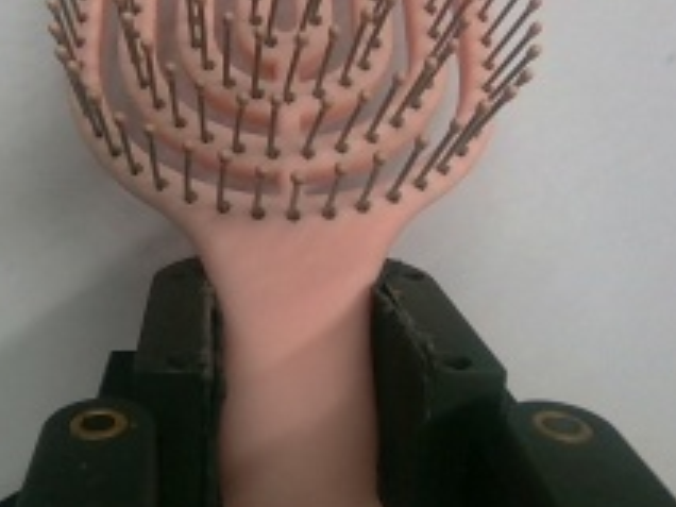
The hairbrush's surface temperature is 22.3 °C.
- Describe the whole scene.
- A pink hairbrush with thin brownish bristles sits between two dark gripper jaws, with its handle toward the bottom of the view. The brush head has curved openings and is cut off at the top edge. Behind it is a plain, pale surface with soft shadows.
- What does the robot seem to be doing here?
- Gripping a hairbrush by its handle
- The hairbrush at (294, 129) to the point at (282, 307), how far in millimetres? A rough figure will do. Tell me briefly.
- Estimated: 24 millimeters.
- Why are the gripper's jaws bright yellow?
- They aren't yellow; they're black.
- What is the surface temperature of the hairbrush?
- The hairbrush's surface temperature is 22.3 °C.
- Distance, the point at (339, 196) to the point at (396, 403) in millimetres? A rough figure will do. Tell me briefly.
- Just about 28 millimeters.
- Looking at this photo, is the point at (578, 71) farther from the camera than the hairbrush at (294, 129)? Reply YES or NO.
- YES
